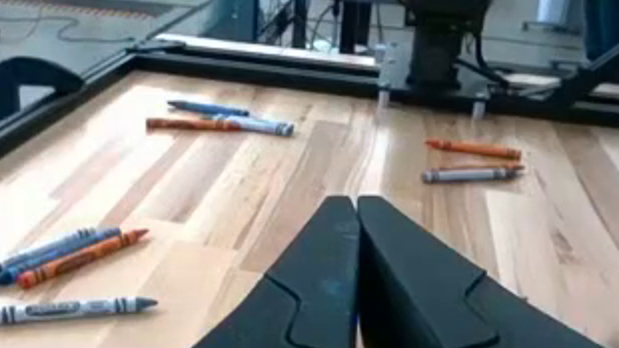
What is the direct line distance between the surface at (88, 51) and the surface at (484, 83)? Tell me briefly.
Answer: Somewhere around 361.0 cm.
What is the direct line distance between the surface at (442, 343) and the surface at (116, 213)? Tell me briefly.
Answer: Somewhere around 44.7 cm.
What is the direct line distance between the surface at (288, 235) and the surface at (140, 121)? Tell me briefly.
Answer: Somewhere around 25.5 cm.
Please tell me the depth of the surface at (88, 51) as seen from the camera. Tell me briefly.
Answer: Close to 394.3 cm.
Please tell me the depth of the surface at (40, 227) as seen from the camera. Answer in a sentence.
Answer: It's roughly 45.8 cm from the lens.
